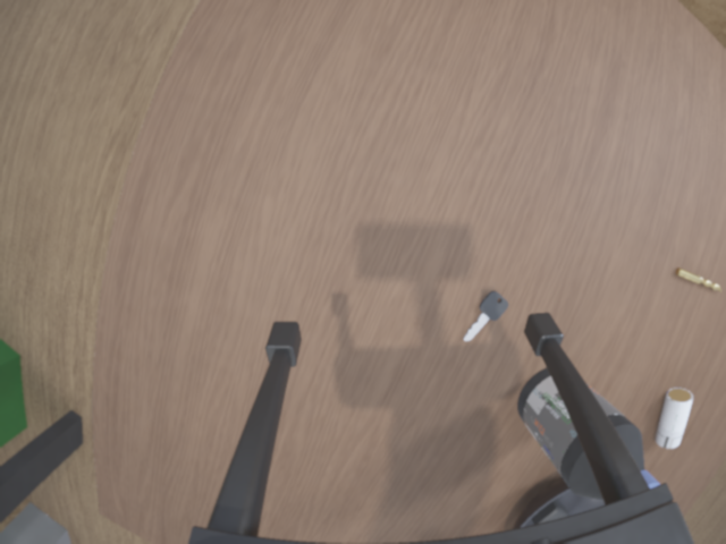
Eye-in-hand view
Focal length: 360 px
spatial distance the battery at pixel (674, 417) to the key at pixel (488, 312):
26 centimetres
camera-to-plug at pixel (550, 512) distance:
28 centimetres
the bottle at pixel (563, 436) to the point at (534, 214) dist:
16 centimetres
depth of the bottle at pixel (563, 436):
20 centimetres
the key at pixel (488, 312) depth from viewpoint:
26 centimetres
